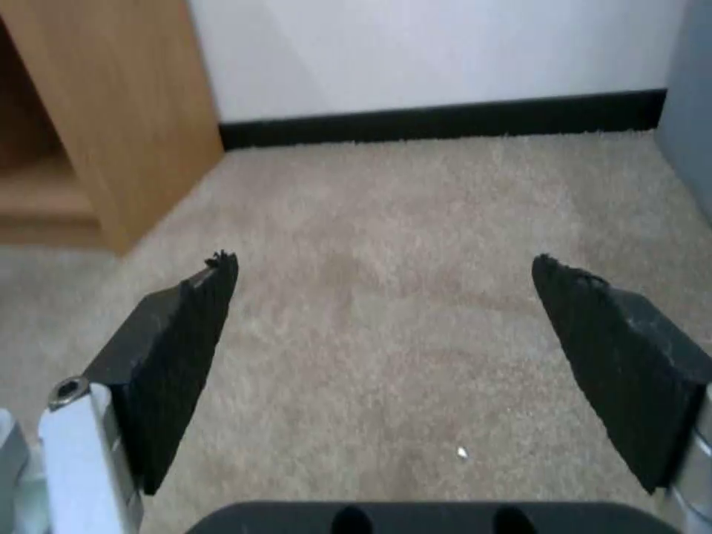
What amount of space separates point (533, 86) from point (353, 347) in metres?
0.486

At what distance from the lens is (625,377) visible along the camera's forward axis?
0.083 meters

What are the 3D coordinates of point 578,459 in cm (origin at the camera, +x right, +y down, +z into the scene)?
(16.9, 11.0, 27.3)

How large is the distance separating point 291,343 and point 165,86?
1.617ft

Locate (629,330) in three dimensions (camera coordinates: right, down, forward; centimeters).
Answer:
(6.3, 1.1, 8.2)

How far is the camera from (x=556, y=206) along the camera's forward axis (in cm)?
49.3

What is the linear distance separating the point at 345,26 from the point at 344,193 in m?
0.236

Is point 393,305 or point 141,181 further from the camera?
point 141,181

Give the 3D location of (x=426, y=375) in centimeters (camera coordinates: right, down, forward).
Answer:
(6.8, 7.8, 34.4)

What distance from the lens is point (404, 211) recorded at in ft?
1.787

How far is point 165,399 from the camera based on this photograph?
0.268 feet

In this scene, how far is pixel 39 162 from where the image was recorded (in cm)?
75.8

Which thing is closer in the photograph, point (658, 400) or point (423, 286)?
point (658, 400)

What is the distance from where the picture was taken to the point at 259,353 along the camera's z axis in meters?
0.399

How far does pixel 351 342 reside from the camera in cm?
38.8

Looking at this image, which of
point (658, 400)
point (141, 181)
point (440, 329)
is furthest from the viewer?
point (141, 181)

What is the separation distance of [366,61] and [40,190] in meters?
0.611

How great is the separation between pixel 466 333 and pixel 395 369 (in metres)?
0.080

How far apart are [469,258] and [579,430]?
0.199 meters

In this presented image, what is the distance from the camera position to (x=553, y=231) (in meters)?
0.458

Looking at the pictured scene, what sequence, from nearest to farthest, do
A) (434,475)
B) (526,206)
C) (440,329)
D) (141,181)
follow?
(434,475) → (440,329) → (526,206) → (141,181)

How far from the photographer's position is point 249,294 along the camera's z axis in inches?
18.59

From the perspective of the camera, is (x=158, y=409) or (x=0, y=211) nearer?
(x=158, y=409)
